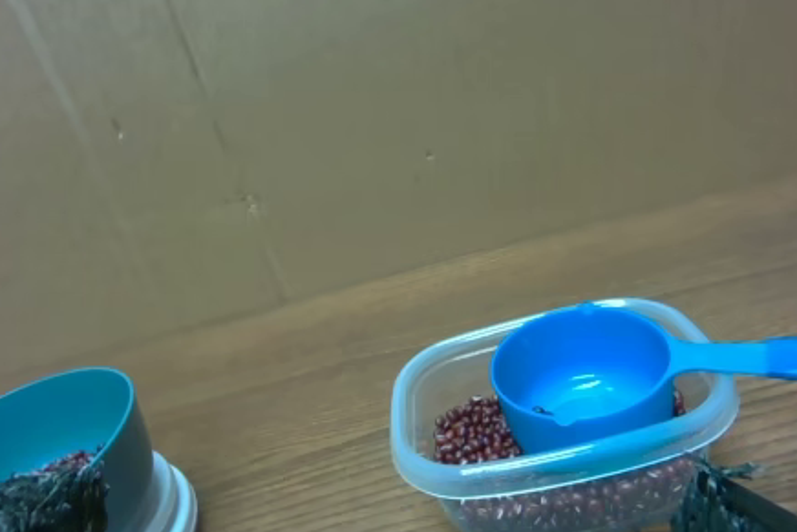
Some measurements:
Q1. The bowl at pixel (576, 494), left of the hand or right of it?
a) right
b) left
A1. a

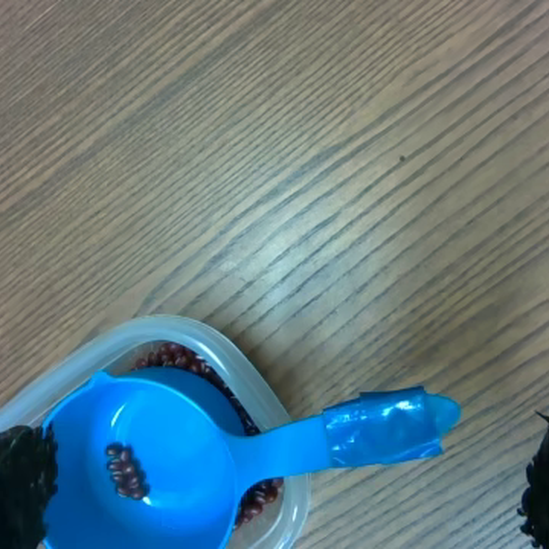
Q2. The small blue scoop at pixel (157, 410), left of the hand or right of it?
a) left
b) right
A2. a

